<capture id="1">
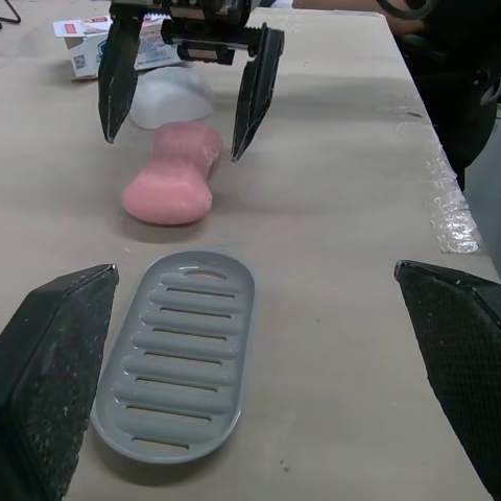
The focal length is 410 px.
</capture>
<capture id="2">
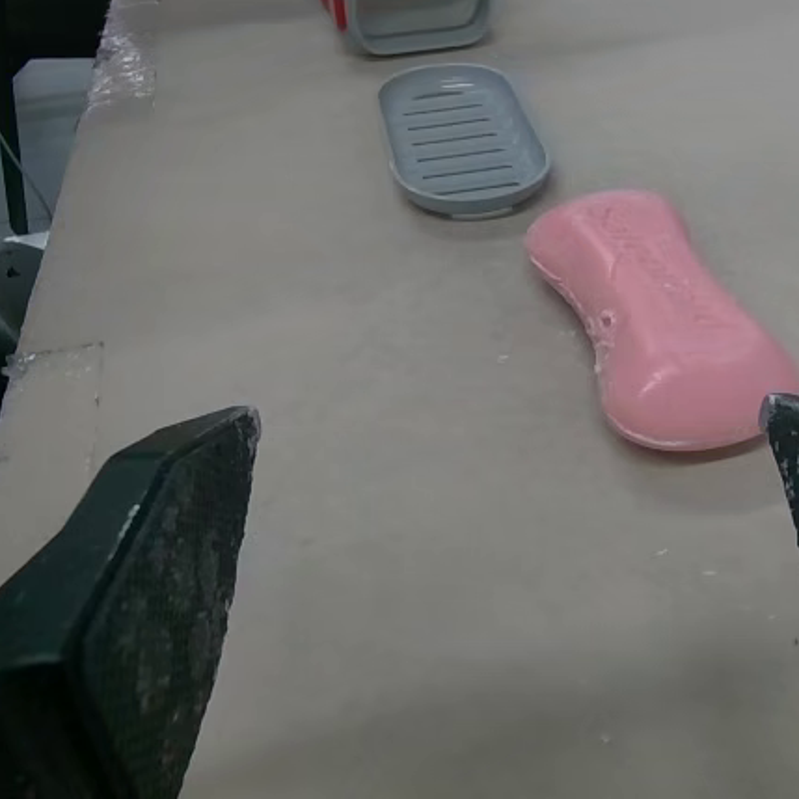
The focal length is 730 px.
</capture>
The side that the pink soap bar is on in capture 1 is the left.
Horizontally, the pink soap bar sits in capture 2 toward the right.
